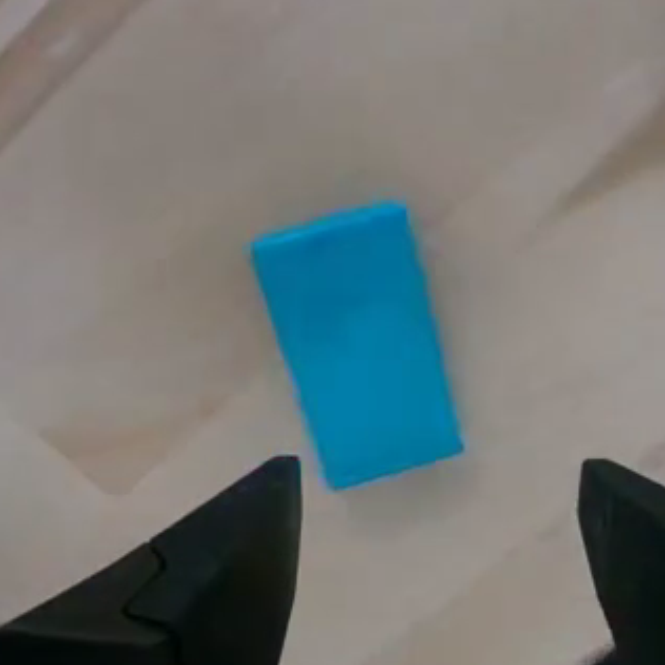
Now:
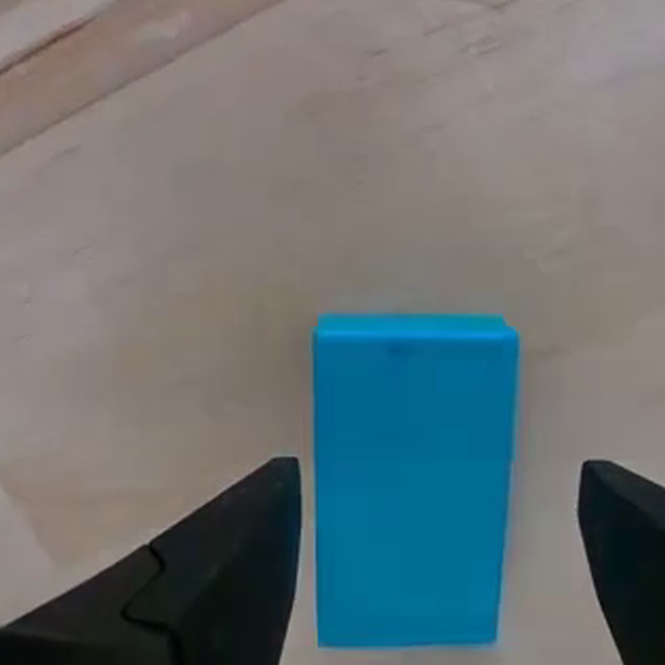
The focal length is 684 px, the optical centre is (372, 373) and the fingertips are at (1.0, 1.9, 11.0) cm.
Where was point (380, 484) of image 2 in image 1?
[332, 347]
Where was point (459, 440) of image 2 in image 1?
[383, 297]
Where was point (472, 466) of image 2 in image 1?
[403, 320]
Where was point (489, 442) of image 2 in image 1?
[406, 292]
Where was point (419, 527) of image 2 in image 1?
[372, 371]
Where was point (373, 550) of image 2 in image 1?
[342, 397]
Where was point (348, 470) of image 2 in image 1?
[310, 346]
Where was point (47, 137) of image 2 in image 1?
[0, 158]
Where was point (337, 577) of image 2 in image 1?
[329, 431]
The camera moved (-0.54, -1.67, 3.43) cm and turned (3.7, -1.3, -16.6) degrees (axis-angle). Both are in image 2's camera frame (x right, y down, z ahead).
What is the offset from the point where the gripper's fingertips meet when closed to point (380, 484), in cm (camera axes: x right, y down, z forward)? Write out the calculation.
In image 1: (332, 347)
Lens distortion: small
Without the rotation = (332, 347) rotated by (-3.7, 1.3, 16.6) degrees = (350, 382)
Disparity in y = 382 - 484 = -102 px
Pixels from centre = 382 - 373 = 9 px
Depth = (focal length * move down - pixels from centre * move ahead) / disparity = (684 * (-1.67) - 9 * 3.43) / (-102) = (-1142.28 - 30.87) / (-102) = -1173.15 / (-102) = 11.5 cm
Right of the camera = (x - centre x) * depth / focal length = (380 - 372) * 11.5 / 684 = 0.1 cm
Down from the camera = (y - centre y) * depth / focal length = (484 - 373) * 11.5 / 684 = 1.9 cm
Offset = (right, down, depth) - fingertips = (0.1, 1.9, 11.5) - (1.0, 1.9, 11.0) = (-0.9, 0.0, 0.5) cm
Would closing now pinch that exact spot? maybe
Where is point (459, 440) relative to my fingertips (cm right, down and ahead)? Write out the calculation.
In image 1: (383, 297)
Lens distortion: small
Without the rotation = (383, 297) rotated by (-3.7, 1.3, 16.6) degrees = (413, 349)
Disparity in y = 349 - 440 = -91 px
Pixels from centre = 349 - 373 = -24 px
Depth = (focal length * move down - pixels from centre * move ahead) / disparity = (684 * (-1.67) - (-24) * 3.43) / (-91) = (-1142.28 - (-82.32)) / (-91) = -1059.96 / (-91) = 11.6 cm
Right of the camera = (x - centre x) * depth / focal length = (459 - 372) * 11.6 / 684 = 1.5 cm
Down from the camera = (y - centre y) * depth / focal length = (440 - 373) * 11.6 / 684 = 1.1 cm
Offset = (right, down, depth) - fingertips = (1.5, 1.1, 11.6) - (1.0, 1.9, 11.0) = (0.5, -0.8, 0.6) cm
Would closing now pinch that exact spot? maybe
